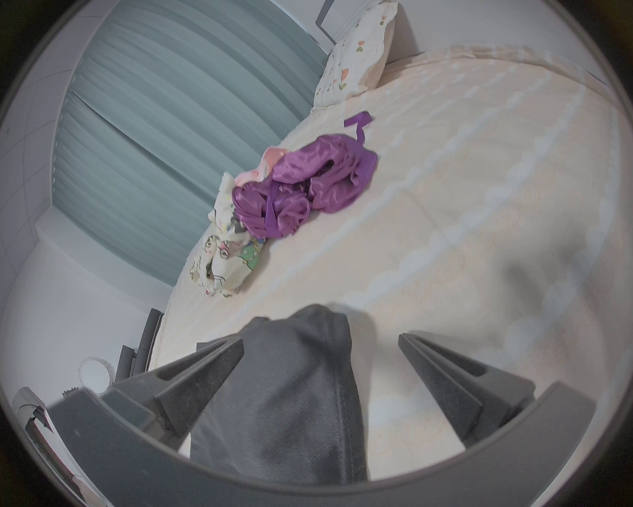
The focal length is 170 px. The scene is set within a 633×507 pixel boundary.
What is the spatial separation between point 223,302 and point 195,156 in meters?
1.53

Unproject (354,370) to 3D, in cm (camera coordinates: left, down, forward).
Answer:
(-2.6, 7.9, 10.1)

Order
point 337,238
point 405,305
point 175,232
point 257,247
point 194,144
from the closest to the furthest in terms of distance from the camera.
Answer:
point 405,305 → point 337,238 → point 257,247 → point 194,144 → point 175,232

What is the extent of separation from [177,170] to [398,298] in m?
1.87

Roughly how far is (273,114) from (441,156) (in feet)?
4.73

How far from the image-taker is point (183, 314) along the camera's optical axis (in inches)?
20.36

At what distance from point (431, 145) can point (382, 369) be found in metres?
0.22

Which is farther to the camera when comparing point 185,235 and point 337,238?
point 185,235

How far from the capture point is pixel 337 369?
0.10 m

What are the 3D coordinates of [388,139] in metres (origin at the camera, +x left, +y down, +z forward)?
(-0.104, -0.164, 0.206)

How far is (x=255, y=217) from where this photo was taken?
22.7cm

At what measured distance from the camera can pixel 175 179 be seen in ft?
4.04

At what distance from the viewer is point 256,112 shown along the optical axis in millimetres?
1047

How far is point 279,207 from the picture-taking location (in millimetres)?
231

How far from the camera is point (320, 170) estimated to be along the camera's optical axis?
209mm

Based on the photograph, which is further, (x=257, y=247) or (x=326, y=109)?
(x=326, y=109)

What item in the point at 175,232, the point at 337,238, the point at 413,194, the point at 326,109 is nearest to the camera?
the point at 413,194

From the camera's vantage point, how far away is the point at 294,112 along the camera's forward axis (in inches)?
43.30

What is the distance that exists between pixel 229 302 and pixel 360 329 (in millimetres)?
249

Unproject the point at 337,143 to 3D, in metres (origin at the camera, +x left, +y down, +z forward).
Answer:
(-0.031, -0.158, 0.219)

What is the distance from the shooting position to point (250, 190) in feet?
0.75

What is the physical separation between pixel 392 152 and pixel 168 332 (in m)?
1.05

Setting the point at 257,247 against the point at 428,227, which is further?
the point at 257,247
